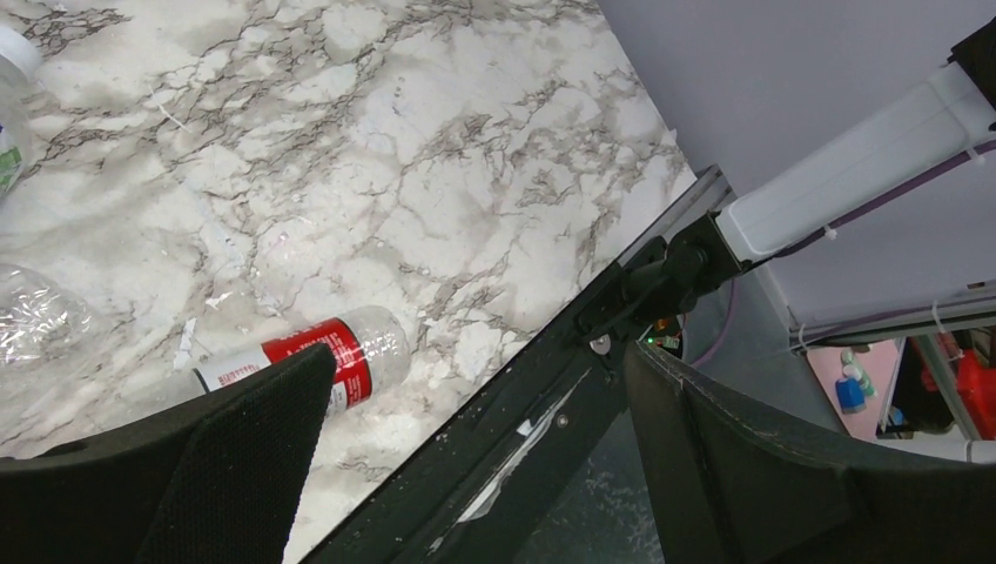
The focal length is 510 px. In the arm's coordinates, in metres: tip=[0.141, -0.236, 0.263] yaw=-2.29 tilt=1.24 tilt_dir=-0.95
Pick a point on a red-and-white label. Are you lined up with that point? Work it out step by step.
Red-and-white label: pixel (327, 329)
Going straight down, the gripper lands at: (286, 405)
Error right in the image ~ 0.009 m
Error up in the image ~ 0.045 m
Image right, in the arm's axes = (cos(yaw), sin(yaw)) = (cos(-2.29), sin(-2.29)) = (-0.659, -0.752)
Image up, in the arm's axes = (-sin(yaw), cos(yaw)) = (0.752, -0.659)
Move = error right * image right + error up * image up = 0.009 * (-0.659, -0.752) + 0.045 * (0.752, -0.659) = (0.028, -0.036) m
Target = tip + move = (0.141, -0.236) + (0.028, -0.036) = (0.169, -0.272) m
Length of the move = sqrt(0.028**2 + (-0.036)**2) = 0.046 m
Lined up (within 0.02 m)? 0.046 >= 0.02, so no
